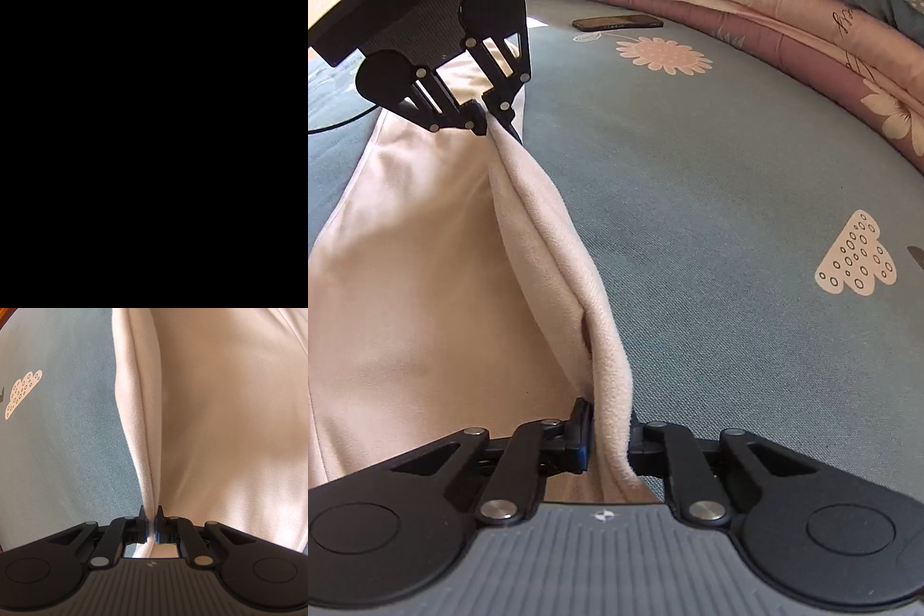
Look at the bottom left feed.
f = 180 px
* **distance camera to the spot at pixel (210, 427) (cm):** 15.4
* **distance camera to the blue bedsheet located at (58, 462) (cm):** 21.1
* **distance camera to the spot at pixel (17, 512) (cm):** 25.8
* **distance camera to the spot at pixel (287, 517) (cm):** 13.0
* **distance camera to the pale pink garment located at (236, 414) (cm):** 14.3
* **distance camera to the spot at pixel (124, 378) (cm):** 11.2
